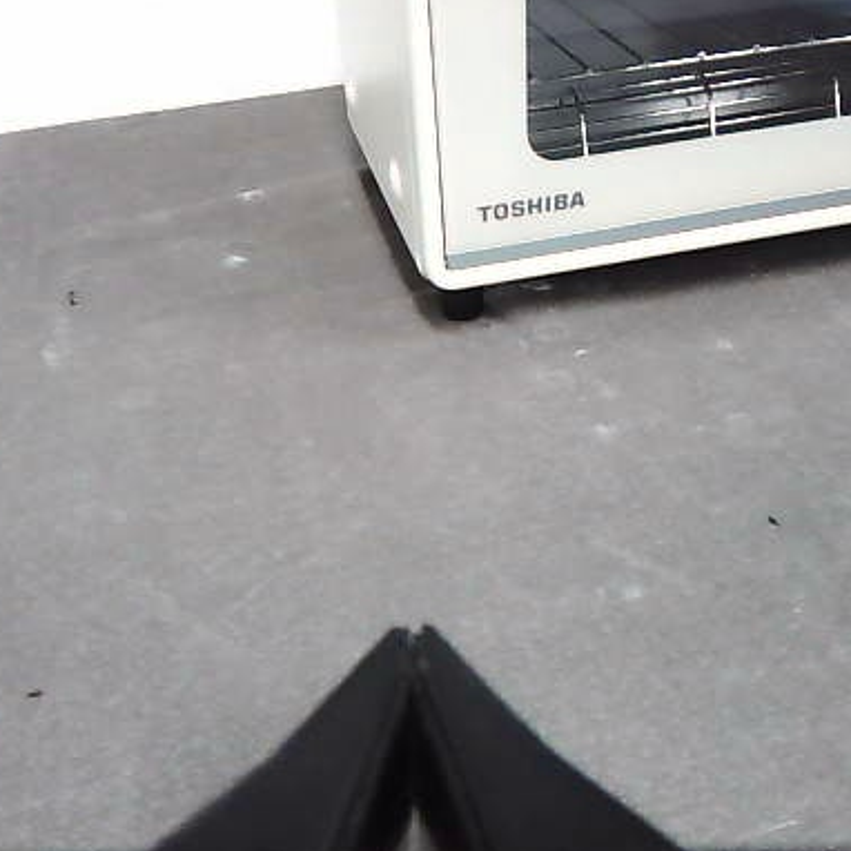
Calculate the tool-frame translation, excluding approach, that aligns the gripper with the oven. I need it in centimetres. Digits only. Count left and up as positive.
(-5.9, +6.6)
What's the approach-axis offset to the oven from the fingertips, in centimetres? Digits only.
27.6
